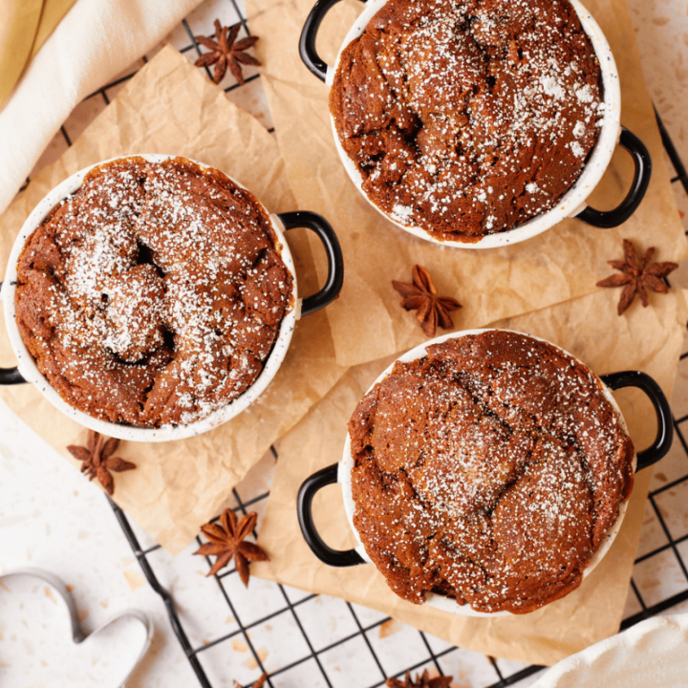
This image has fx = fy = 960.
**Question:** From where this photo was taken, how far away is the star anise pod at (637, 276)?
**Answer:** approximately 35.5cm

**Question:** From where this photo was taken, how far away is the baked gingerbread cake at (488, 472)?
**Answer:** approximately 31.4cm

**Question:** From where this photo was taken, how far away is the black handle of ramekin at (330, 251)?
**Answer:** approximately 32.8cm

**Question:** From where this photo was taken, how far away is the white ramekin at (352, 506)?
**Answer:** approximately 32.6cm

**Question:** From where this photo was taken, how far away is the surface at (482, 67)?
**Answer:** approximately 30.9cm

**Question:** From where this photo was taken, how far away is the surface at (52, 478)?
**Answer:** approximately 37.6cm

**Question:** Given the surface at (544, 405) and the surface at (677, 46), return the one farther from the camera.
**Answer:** the surface at (677, 46)

